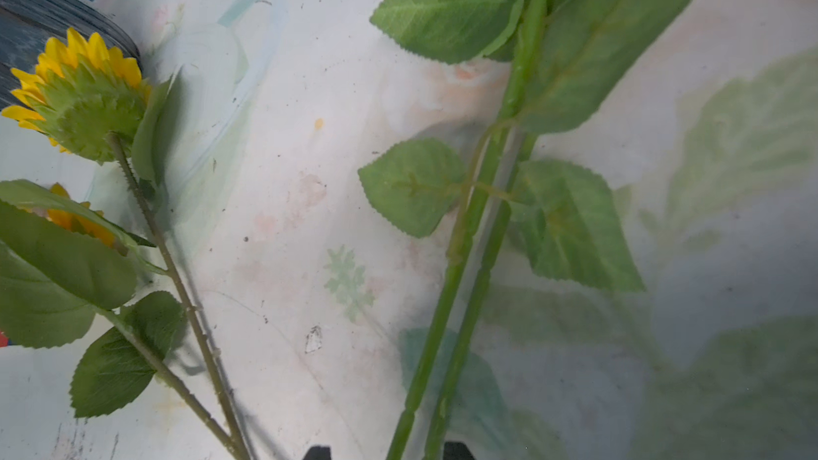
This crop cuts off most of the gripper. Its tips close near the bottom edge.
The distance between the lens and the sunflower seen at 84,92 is 21.5 centimeters.
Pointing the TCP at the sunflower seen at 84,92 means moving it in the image up.
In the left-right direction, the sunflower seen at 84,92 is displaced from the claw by 19.2 centimeters to the left.
